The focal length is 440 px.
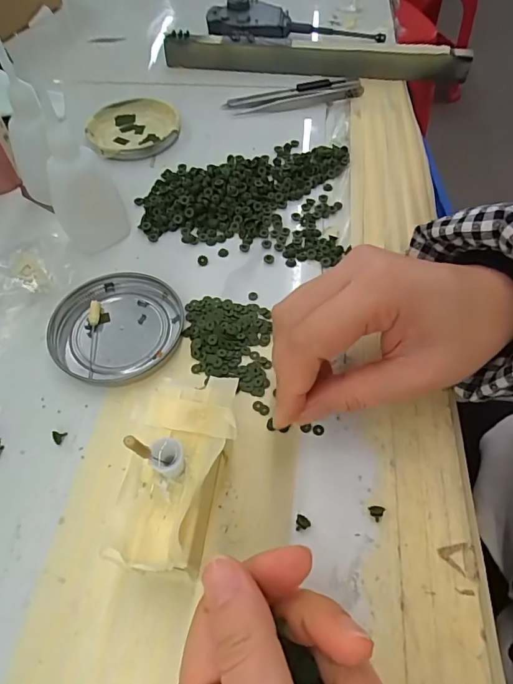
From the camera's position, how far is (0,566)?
203 mm

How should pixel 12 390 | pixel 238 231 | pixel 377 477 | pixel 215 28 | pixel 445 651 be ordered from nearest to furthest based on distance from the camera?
pixel 445 651 < pixel 377 477 < pixel 12 390 < pixel 238 231 < pixel 215 28

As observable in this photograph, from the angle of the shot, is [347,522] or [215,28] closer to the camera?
[347,522]

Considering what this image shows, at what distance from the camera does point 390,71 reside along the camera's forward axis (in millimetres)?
430

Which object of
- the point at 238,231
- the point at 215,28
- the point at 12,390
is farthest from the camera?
the point at 215,28

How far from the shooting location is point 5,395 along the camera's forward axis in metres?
0.25

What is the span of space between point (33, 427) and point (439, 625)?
0.717 ft

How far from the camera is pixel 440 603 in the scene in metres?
0.19

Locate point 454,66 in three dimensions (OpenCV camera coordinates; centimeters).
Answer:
(18.4, -25.7, 41.3)

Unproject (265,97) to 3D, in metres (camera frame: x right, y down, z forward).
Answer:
(0.008, -0.230, 0.416)

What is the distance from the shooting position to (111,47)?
1.593ft

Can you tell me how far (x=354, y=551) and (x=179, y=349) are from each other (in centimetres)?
14.4

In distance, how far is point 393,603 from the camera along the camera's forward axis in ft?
0.63

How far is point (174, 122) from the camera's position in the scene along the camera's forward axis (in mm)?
395

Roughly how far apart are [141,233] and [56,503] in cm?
19.0

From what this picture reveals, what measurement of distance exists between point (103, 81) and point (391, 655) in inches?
20.84

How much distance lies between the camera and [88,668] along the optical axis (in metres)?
0.18

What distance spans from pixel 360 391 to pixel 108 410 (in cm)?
13.7

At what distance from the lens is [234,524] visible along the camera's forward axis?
21.1 cm

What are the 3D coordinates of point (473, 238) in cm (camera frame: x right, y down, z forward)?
(10.8, -5.1, 22.0)

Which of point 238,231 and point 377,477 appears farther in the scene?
point 238,231

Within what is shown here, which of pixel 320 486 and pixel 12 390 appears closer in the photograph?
pixel 320 486

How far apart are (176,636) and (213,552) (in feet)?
0.12
